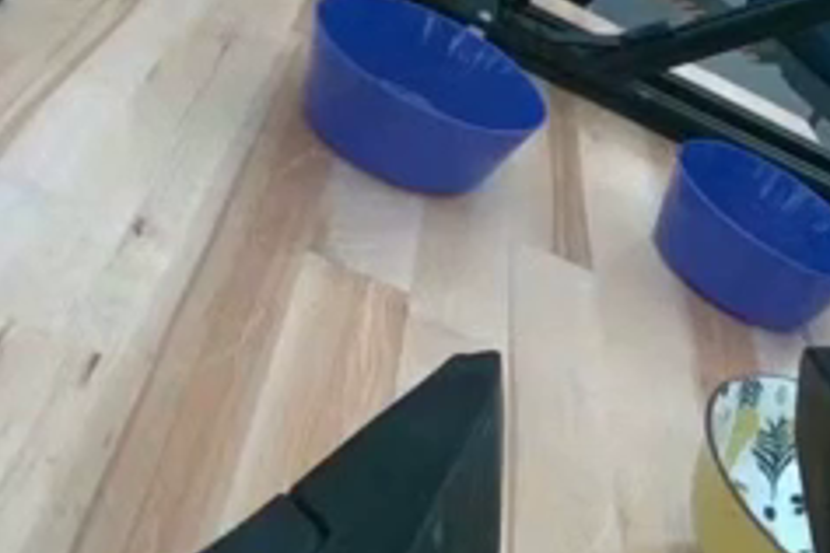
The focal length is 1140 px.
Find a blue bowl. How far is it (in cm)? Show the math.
Pixel: (390, 113)
Edge pixels: (311, 46), (515, 148)
Size in pixels = √((515 − 311)² + (148 − 46)²) = 228 px
True size ≈ 10.1 cm
Distance = focal length × true size / size in pixels = 1140 × 10.1 / 228 = 50.5 cm
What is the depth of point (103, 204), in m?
0.403
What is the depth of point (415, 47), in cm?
58.6
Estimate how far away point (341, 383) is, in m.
0.385
